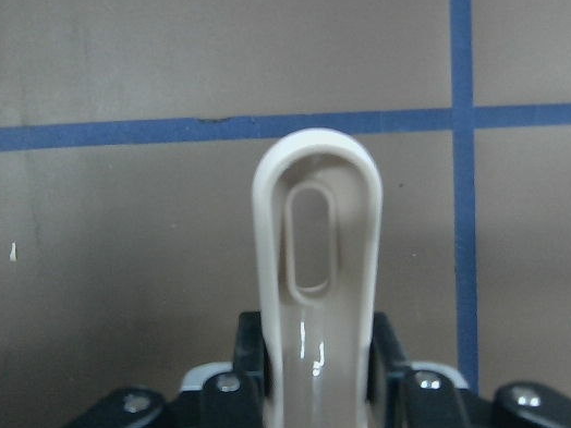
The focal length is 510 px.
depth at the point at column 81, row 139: 9 inches
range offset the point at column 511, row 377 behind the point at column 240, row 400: 5 inches
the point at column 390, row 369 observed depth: 5 inches
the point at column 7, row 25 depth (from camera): 8 inches
